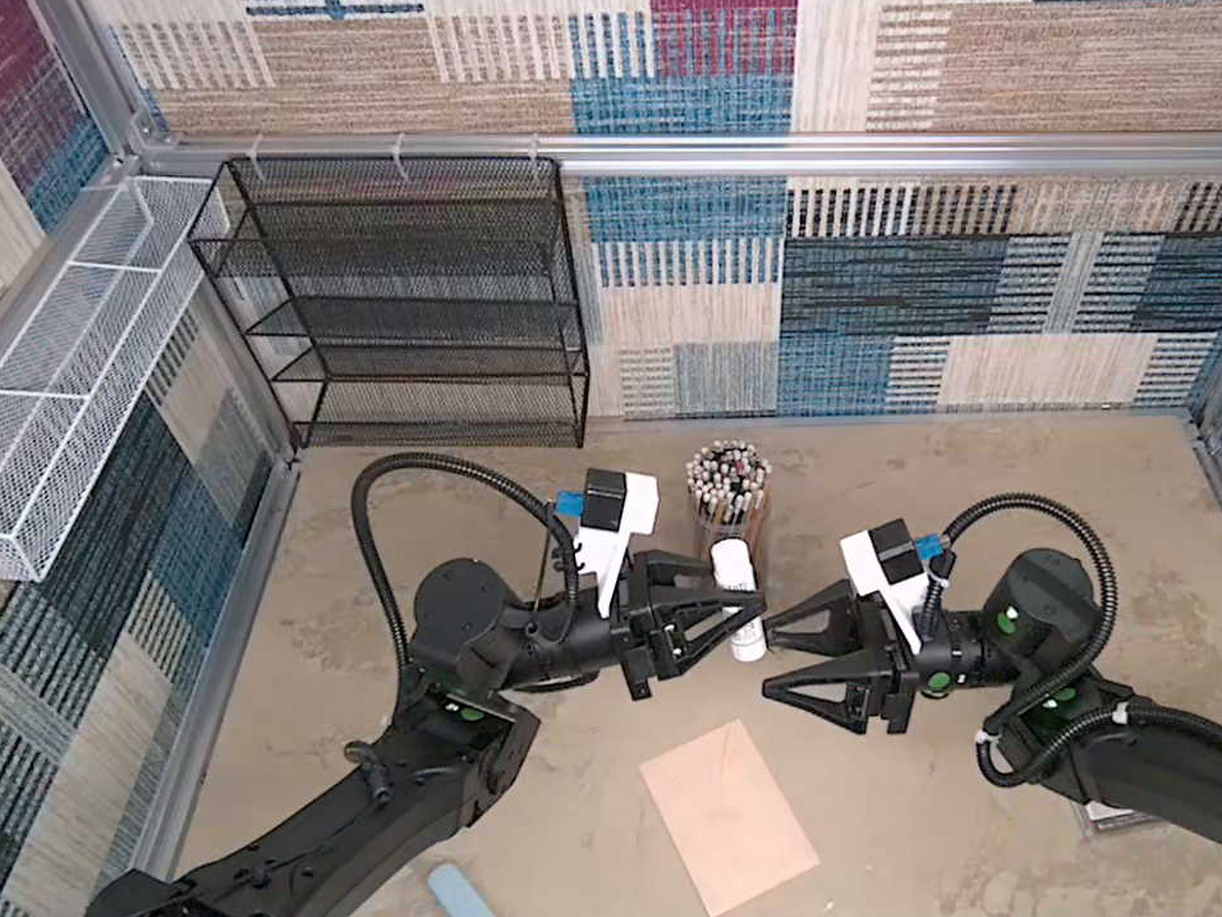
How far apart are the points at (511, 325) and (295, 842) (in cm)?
75.8
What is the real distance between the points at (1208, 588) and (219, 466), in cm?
113.3
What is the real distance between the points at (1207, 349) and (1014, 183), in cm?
36.3
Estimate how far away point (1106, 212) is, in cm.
105.1
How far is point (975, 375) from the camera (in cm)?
122.6
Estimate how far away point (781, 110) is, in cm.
94.7
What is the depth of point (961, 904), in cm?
85.8
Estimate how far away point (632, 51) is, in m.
0.895
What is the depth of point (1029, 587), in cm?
62.8
